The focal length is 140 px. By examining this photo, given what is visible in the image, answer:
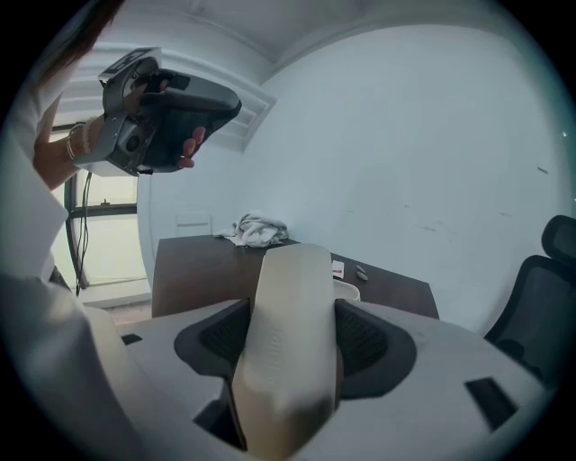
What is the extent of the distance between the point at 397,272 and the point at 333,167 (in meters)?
0.699

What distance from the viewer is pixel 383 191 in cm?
59.8

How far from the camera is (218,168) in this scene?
145.7 cm

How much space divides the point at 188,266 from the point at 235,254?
23.1cm

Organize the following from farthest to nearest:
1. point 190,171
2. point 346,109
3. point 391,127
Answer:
1. point 190,171
2. point 346,109
3. point 391,127

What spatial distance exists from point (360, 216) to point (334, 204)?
17.4 cm

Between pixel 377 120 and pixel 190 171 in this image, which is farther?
pixel 190 171

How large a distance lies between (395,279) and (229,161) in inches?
77.27

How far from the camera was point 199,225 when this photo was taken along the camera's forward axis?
54.68 inches

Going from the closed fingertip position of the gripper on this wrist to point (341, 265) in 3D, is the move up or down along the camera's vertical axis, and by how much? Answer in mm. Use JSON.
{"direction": "down", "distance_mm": 110}

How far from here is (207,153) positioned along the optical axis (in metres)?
1.325

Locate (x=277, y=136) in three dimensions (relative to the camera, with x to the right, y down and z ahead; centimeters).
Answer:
(-11.4, -90.5, 113.3)

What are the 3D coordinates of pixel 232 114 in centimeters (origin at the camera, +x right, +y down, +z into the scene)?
(-6.4, -13.1, 11.8)

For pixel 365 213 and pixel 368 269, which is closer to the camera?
pixel 368 269

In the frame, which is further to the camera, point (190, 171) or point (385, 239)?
point (190, 171)

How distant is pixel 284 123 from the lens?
3.485 feet

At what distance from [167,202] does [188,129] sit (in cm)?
153.1

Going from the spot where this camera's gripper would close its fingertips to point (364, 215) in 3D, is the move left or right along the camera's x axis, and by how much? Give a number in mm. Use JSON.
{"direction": "right", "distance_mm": 411}

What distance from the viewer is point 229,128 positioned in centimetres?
144.0

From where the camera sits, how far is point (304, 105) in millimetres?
900

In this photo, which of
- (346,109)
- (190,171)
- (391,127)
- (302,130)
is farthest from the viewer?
(190,171)

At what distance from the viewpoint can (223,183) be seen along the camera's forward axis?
153.8cm

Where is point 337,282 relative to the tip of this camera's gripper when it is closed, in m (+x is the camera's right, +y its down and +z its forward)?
(0.133, 0.081, 0.234)

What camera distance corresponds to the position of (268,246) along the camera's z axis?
2.712 ft

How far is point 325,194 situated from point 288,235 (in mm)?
421

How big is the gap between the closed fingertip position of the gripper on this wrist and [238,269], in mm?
443

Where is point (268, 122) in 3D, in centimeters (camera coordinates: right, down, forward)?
(-22.6, -117.6, 123.0)
